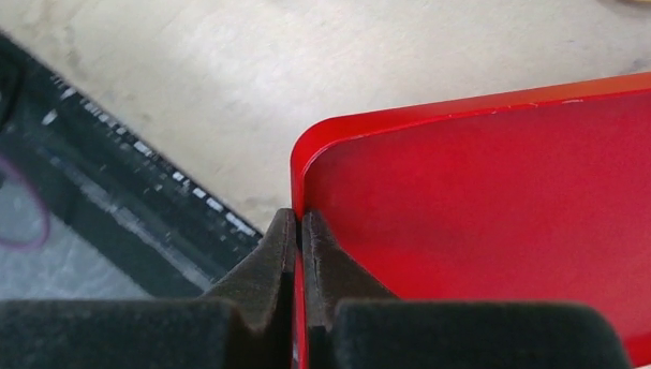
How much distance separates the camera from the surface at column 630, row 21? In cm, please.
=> 25.3 centimetres
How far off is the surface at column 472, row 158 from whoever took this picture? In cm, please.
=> 15.5 centimetres
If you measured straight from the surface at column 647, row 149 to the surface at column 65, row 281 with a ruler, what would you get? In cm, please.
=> 43.6 centimetres
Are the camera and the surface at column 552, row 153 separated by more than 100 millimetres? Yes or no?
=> yes
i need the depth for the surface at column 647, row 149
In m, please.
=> 0.174 metres
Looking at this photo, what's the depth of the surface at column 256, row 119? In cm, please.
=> 32.4 centimetres
